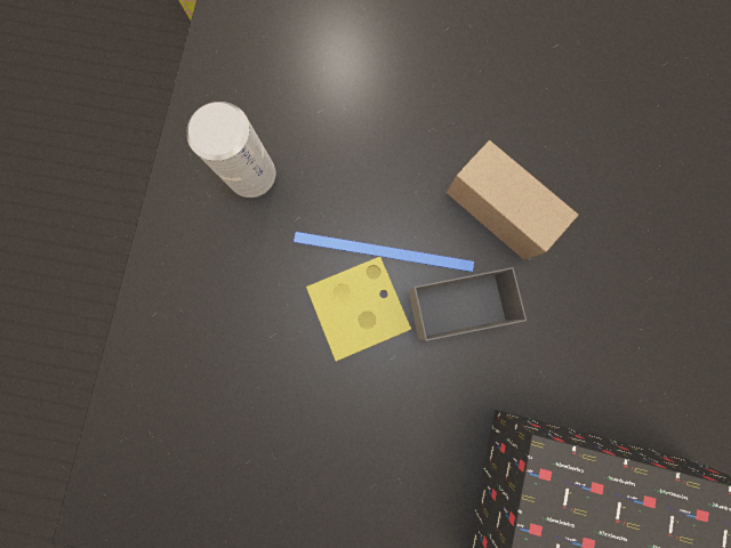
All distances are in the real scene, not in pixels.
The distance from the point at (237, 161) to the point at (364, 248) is 7.3 inches.
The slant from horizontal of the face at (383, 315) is 0°.
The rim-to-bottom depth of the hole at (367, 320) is 0.4 inches.
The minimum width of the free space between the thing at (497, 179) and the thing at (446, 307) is 1.6 inches.
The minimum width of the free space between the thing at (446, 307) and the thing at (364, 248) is 0.3 inches.
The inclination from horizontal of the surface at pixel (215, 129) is 0°.
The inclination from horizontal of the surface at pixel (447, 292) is 0°.
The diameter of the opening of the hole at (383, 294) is 0.4 inches.
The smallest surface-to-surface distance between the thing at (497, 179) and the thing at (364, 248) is 1.9 inches.
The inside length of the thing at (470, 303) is 4.5 inches.
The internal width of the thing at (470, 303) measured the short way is 2.3 inches.
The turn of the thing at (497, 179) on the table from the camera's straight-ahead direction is 47°.
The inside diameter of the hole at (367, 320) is 0.9 inches.
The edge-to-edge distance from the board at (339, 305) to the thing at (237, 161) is 5.5 inches.
